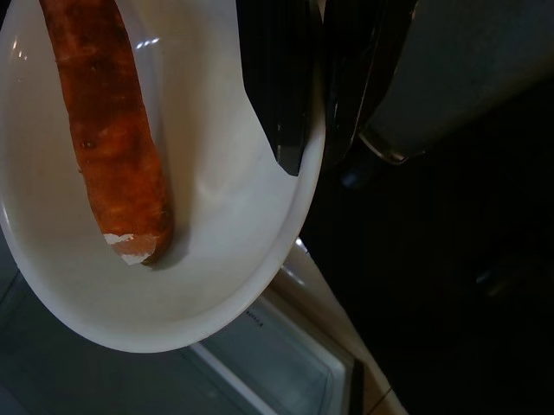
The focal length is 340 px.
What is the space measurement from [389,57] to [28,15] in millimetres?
155

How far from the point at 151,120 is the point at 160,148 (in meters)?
0.014

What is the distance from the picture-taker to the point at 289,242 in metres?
0.086

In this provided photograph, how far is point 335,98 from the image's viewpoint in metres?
0.070

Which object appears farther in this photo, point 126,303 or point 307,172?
point 126,303

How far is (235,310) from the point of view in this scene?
9.7 cm

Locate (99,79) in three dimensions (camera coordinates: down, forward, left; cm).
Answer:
(-4.9, 12.4, 6.4)

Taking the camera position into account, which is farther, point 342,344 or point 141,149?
point 342,344

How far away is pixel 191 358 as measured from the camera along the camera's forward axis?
44.0 centimetres

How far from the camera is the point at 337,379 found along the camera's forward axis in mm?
546

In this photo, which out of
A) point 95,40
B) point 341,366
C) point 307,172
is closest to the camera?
point 307,172

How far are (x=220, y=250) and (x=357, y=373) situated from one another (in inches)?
21.35

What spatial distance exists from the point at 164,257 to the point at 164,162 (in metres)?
0.042

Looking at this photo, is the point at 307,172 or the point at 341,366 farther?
the point at 341,366

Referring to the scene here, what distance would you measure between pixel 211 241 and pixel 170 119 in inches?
2.36

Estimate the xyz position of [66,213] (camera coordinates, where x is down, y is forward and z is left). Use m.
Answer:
(0.000, 0.156, 0.096)

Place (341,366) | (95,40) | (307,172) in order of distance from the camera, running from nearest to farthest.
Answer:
(307,172)
(95,40)
(341,366)

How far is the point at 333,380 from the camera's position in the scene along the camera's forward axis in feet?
1.778

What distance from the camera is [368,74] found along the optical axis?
0.065 metres

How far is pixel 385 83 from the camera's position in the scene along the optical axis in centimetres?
6.7

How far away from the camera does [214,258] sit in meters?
0.136

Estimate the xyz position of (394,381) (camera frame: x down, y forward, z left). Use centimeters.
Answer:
(31.3, 63.4, -21.8)

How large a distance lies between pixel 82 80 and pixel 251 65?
0.087 m
